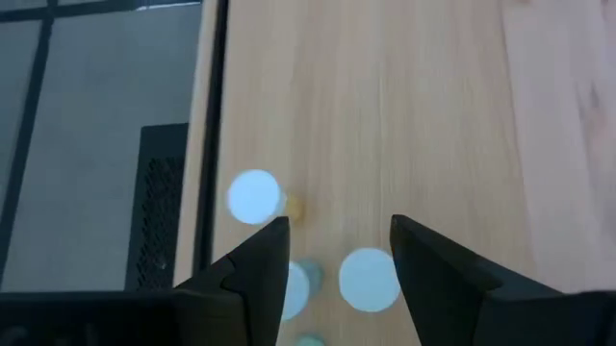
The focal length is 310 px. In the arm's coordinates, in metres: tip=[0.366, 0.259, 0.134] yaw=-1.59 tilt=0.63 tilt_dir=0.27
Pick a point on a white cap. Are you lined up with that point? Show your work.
White cap: at (369, 284)
Going straight down, the gripper lands at: (357, 241)
Offset right in the picture ≈ 0.008 m
Offset up in the picture ≈ -0.020 m
Picture right, in the arm's axes = (cos(yaw), sin(yaw)) = (cos(-1.59), sin(-1.59)) = (-0.019, -1.000)
Picture up, in the arm's axes = (-sin(yaw), cos(yaw)) = (1.000, -0.019)
Move = offset right · picture right + offset up · picture up = 0.008 · (-0.019, -1.000) + (-0.020) · (1.000, -0.019) = (-0.020, -0.008) m
New position = tip + move = (0.366, 0.259) + (-0.020, -0.008) = (0.346, 0.251) m
Distance to move = √((-0.020)² + (-0.008)²) = 0.022 m
Lined up (within 0.02 m)? 0.022 ≥ 0.02, so no
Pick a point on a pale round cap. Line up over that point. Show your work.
Pale round cap: at (298, 283)
Going straight down, the gripper lands at: (357, 241)
Offset right in the picture ≈ -0.022 m
Offset up in the picture ≈ -0.020 m
Picture right, in the arm's axes = (cos(yaw), sin(yaw)) = (cos(-1.59), sin(-1.59)) = (-0.019, -1.000)
Picture up, in the arm's axes = (-sin(yaw), cos(yaw)) = (1.000, -0.019)
Move = offset right · picture right + offset up · picture up = -0.022 · (-0.019, -1.000) + (-0.020) · (1.000, -0.019) = (-0.020, 0.022) m
New position = tip + move = (0.366, 0.259) + (-0.020, 0.022) = (0.346, 0.281) m
Distance to move = √((-0.020)² + 0.022²) = 0.030 m
Already lined up (within 0.02 m)? 0.030 ≥ 0.02, so no
